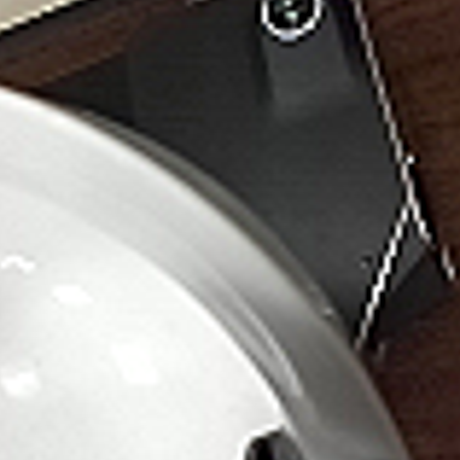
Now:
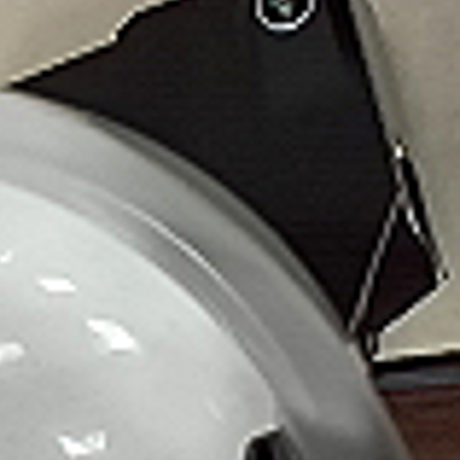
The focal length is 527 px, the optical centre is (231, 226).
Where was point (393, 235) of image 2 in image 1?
[404, 236]
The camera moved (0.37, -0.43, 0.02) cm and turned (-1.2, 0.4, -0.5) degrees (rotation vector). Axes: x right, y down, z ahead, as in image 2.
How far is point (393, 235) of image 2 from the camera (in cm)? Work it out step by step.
Match in image 1: (404, 236)
Lens distortion: small
With the camera's turn undone = (404, 236) rotated by (1.2, -0.4, 0.5) degrees = (400, 226)
Disparity in y = 226 − 235 = -9 px, too small to triangulate
Estimated depth ≈ 42.5 cm
